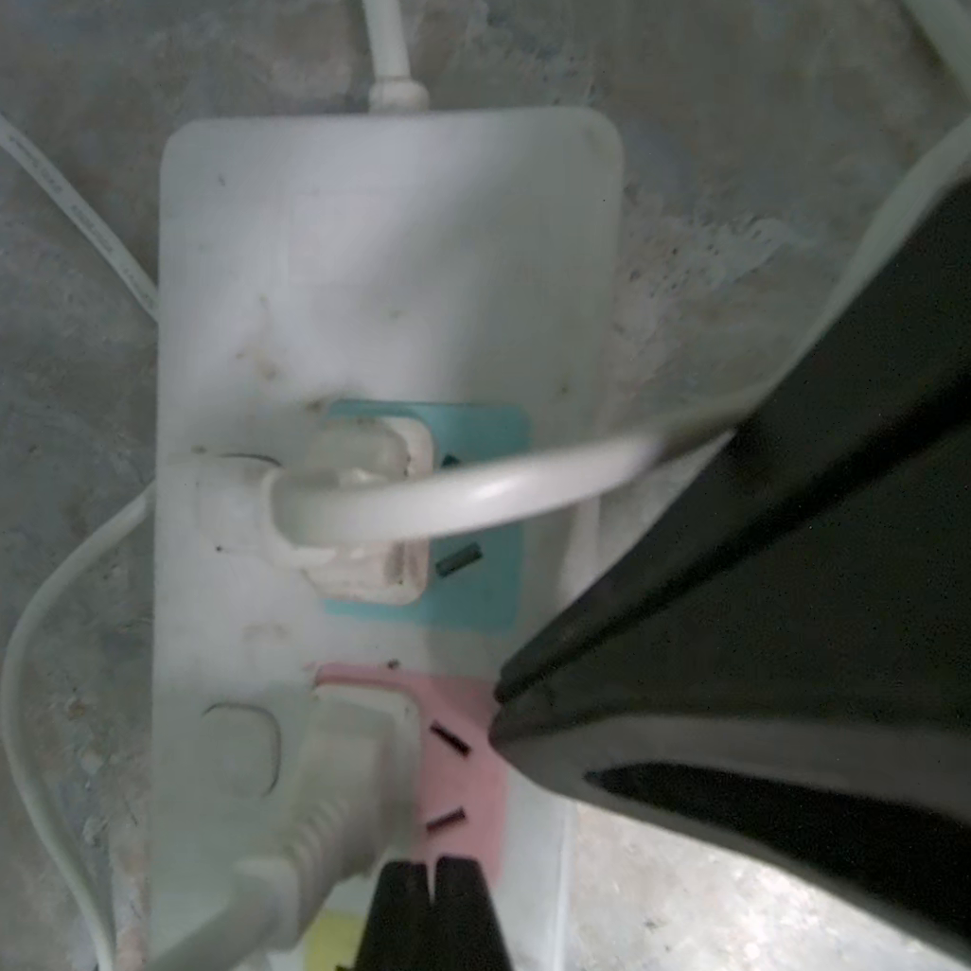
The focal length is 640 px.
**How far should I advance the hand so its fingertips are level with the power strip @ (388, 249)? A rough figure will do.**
Approx. 52 mm

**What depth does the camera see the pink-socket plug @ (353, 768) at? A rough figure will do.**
Approx. 96 mm

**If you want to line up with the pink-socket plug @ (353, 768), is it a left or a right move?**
Left

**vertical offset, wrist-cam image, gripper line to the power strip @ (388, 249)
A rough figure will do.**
Up: 79 mm

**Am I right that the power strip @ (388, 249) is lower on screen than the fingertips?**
No

